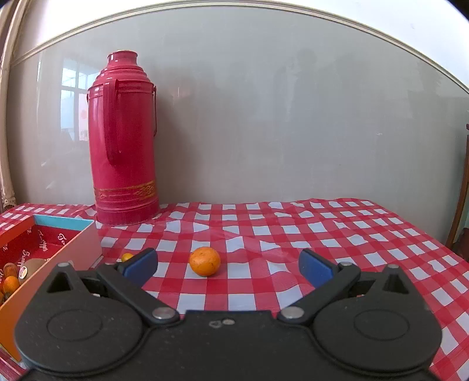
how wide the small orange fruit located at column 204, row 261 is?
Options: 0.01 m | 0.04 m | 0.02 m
0.04 m
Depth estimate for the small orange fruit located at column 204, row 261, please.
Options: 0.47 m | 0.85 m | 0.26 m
0.26 m
